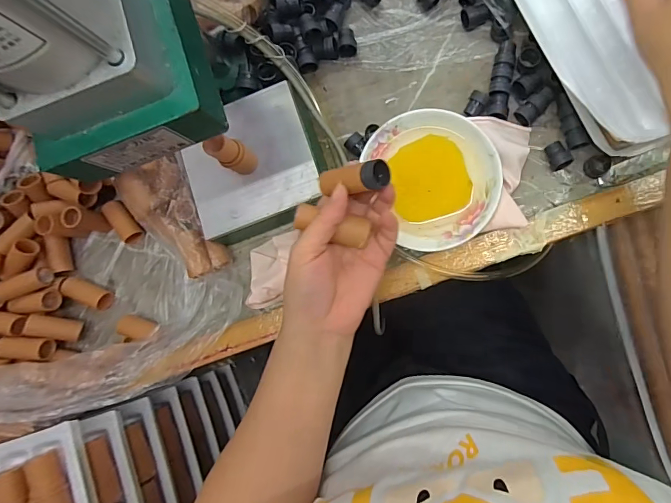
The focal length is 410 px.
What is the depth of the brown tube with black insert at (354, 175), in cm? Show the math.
Edge pixels: (319, 184), (390, 173)
Real span: about 5.3 cm
Span in pixels = sqrt((390 - 319)^2 + (184 - 173)^2) = 72 px
Distance = focal length * real span / span in pixels = 410 * 5.3 / 72 = 30.2 cm
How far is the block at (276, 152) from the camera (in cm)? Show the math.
Edge pixels: (192, 192), (325, 139)
Real span: about 14.3 cm
Span in pixels = sqrt((325 - 192)^2 + (192 - 139)^2) = 143 px
Distance = focal length * real span / span in pixels = 410 * 14.3 / 143 = 41.0 cm
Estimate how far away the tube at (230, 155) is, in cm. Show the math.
Edge pixels: (211, 138), (253, 172)
Real span: about 4.7 cm
Span in pixels = sqrt((253 - 211)^2 + (172 - 138)^2) = 54 px
Distance = focal length * real span / span in pixels = 410 * 4.7 / 54 = 35.7 cm
